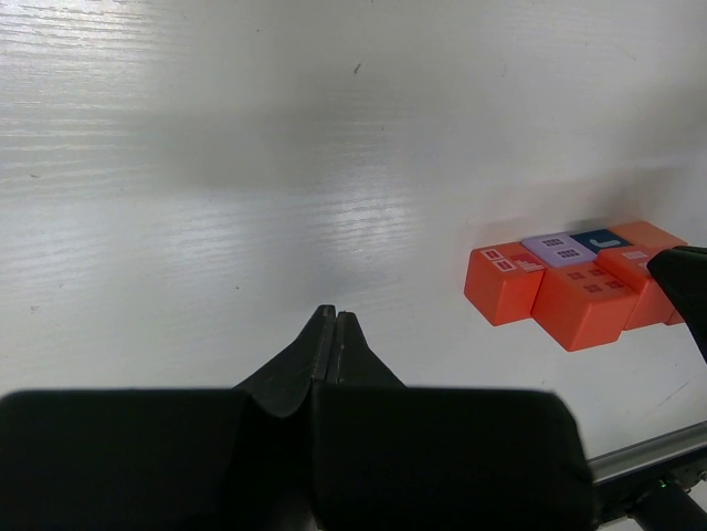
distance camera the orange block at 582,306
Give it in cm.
Its depth is about 18.9 centimetres.
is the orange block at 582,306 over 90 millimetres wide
no
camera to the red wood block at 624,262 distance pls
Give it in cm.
20.5 centimetres.
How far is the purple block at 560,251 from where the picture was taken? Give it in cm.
About 22.5 centimetres from the camera.
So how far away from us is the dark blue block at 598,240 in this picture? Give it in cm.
It's about 23.9 centimetres away.
